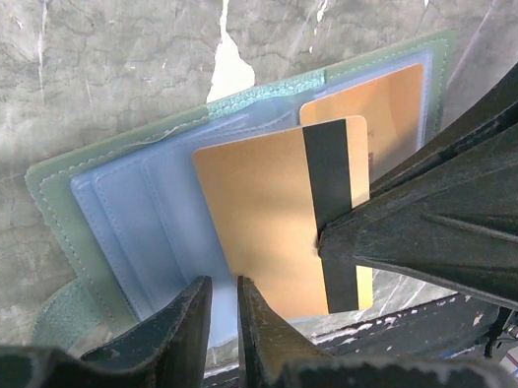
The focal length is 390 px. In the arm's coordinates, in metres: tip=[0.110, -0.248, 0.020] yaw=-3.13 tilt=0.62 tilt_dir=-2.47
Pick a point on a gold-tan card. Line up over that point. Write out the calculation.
Gold-tan card: pixel (276, 186)
Going straight down, the gripper lands at: (230, 276)
Offset right in the image ≈ 0.013 m
Offset up in the image ≈ 0.040 m
Image right, in the arm's axes = (cos(yaw), sin(yaw)) = (cos(-3.13), sin(-3.13)) = (-1.000, -0.012)
Image up, in the arm's axes = (-sin(yaw), cos(yaw)) = (0.012, -1.000)
Move = offset right × image right + offset up × image up = 0.013 × (-1.000, -0.012) + 0.040 × (0.012, -1.000) = (-0.013, -0.040) m
New position = tip + move = (0.110, -0.248) + (-0.013, -0.040) = (0.097, -0.288) m
Distance to move = √((-0.013)² + (-0.040)²) = 0.042 m
Lined up before the move (within 0.02 m)? 0.042 ≥ 0.02, so no
